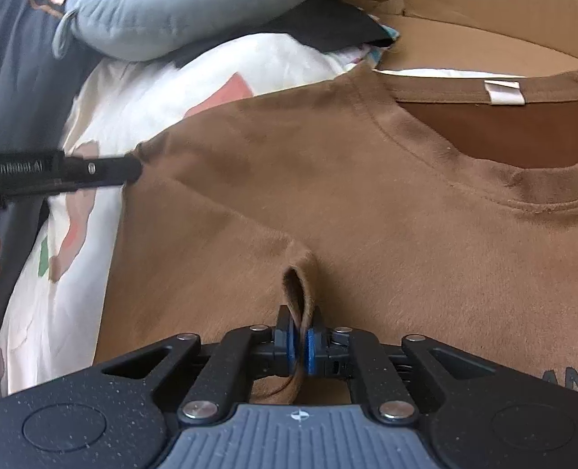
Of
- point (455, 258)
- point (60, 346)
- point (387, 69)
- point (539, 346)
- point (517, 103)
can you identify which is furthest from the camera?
point (387, 69)

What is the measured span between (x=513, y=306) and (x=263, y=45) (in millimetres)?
236

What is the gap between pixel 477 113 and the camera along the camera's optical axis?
0.583ft

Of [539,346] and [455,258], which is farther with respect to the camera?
[455,258]

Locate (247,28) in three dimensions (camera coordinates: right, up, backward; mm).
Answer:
(-38, 178, -252)

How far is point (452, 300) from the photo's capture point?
0.445ft

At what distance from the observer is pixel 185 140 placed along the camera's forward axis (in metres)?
0.215

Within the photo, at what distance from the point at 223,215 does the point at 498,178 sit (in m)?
0.155

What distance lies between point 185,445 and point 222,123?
0.653 ft

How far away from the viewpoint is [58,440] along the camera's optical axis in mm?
40

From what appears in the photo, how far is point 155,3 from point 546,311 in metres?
0.338

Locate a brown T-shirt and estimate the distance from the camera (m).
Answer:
[418,217], 0.161 m

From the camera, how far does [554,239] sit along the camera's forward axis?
127mm

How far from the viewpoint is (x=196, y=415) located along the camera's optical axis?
0.176 feet

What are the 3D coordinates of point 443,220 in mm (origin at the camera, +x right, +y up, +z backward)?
(76, 7, -155)

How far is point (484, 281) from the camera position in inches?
5.25

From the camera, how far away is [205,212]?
0.655 ft

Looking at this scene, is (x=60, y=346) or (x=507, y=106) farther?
(x=60, y=346)
